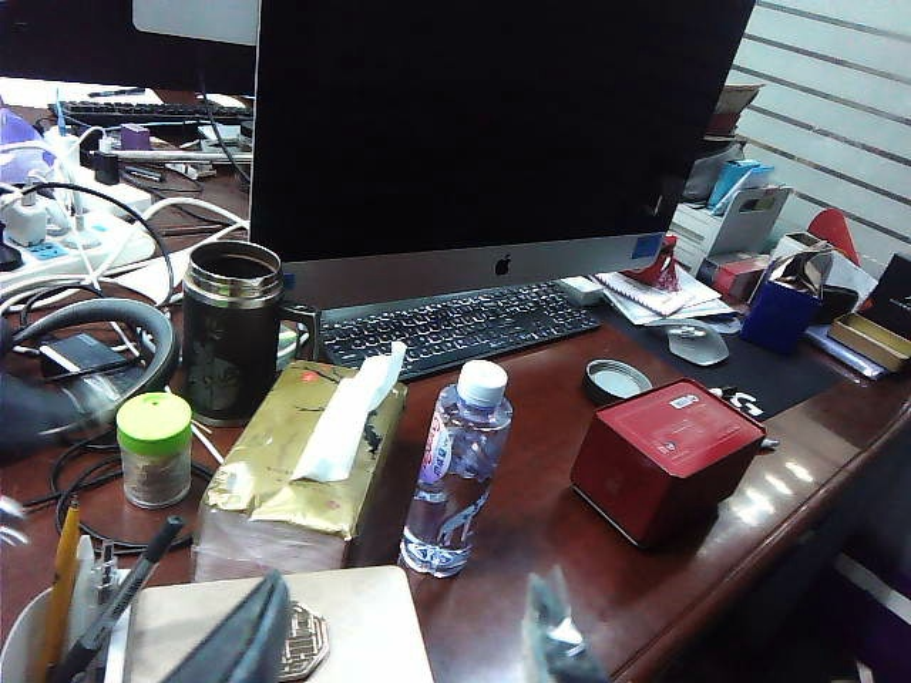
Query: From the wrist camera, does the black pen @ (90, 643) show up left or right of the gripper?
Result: Looks like left.
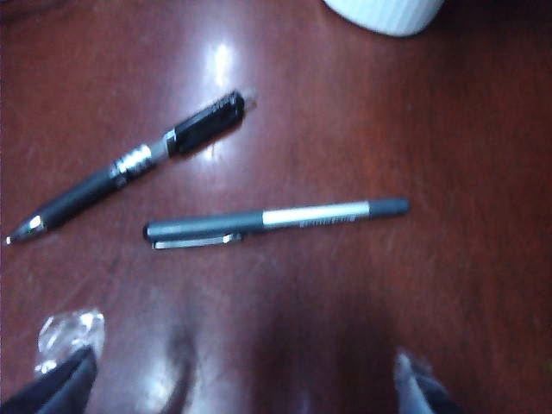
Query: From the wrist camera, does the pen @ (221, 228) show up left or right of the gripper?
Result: Looks like left.
